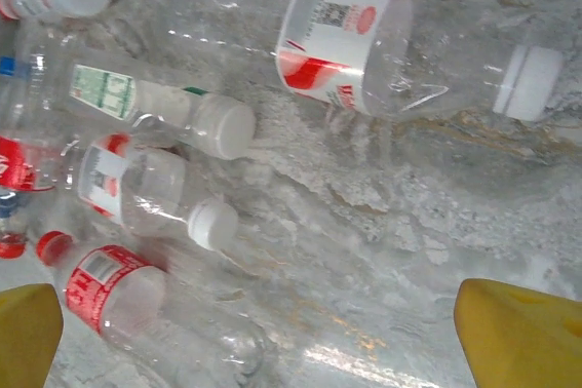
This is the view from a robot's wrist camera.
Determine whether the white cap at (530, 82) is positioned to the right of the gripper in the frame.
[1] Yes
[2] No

1

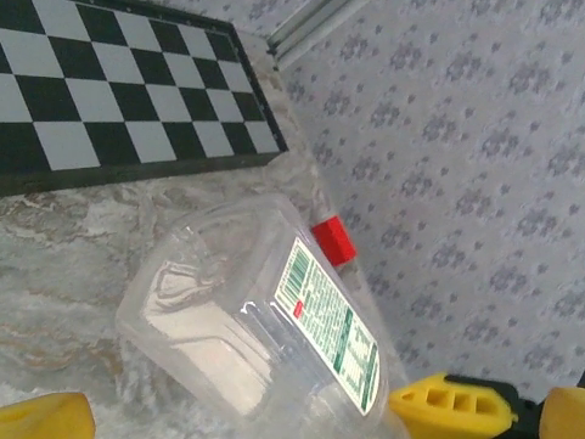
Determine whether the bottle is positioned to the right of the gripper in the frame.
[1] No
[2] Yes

1

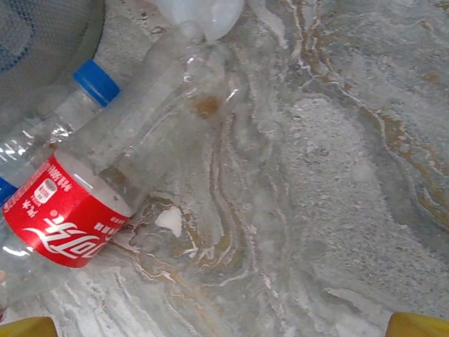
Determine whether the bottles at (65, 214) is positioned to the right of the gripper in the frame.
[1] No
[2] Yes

1

